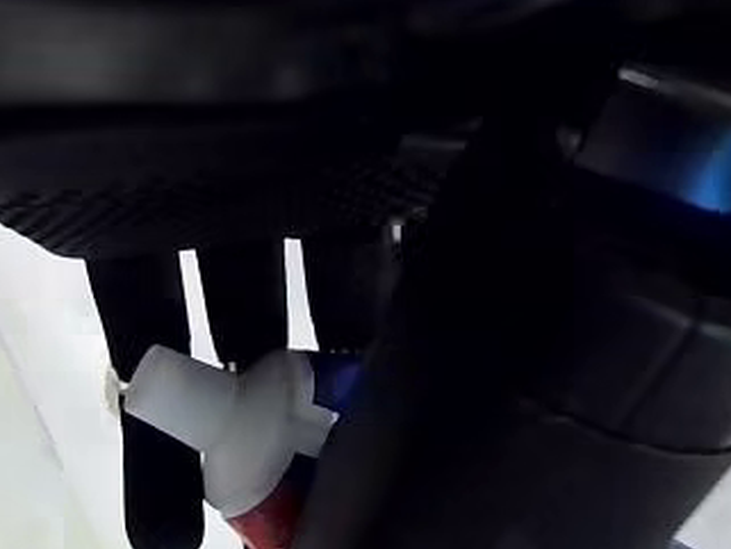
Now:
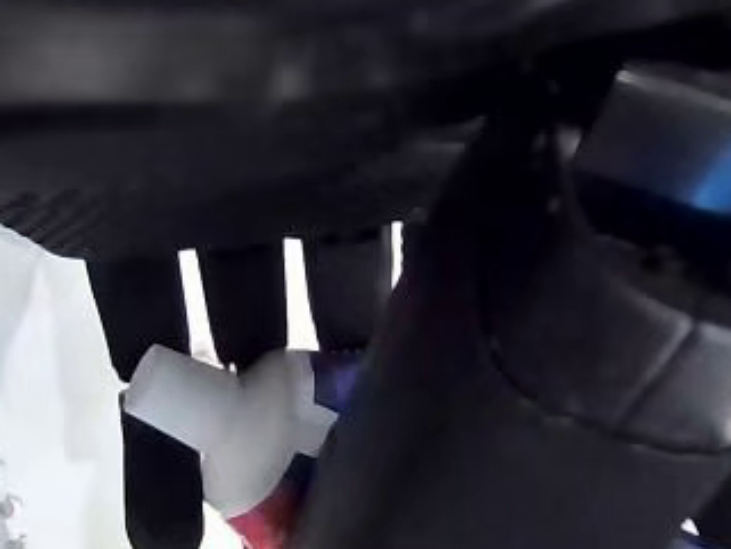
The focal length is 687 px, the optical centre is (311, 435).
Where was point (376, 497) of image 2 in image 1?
on the gripper
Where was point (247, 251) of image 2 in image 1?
on the gripper
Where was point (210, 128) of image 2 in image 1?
on the gripper
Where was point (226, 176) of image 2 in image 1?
on the gripper
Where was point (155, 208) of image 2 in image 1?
on the gripper
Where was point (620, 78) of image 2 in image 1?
on the gripper
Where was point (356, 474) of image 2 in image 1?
on the gripper
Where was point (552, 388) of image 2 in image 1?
on the gripper
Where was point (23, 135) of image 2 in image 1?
on the gripper
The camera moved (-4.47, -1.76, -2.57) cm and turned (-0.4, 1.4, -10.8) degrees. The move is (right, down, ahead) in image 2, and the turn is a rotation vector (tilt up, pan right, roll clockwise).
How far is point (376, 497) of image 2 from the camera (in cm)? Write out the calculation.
In image 1: it moves with the camera, so can't triangulate
Estimated depth ~ 6.0 cm
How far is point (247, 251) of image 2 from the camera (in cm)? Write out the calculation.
In image 1: it moves with the camera, so can't triangulate
Estimated depth ~ 12.6 cm
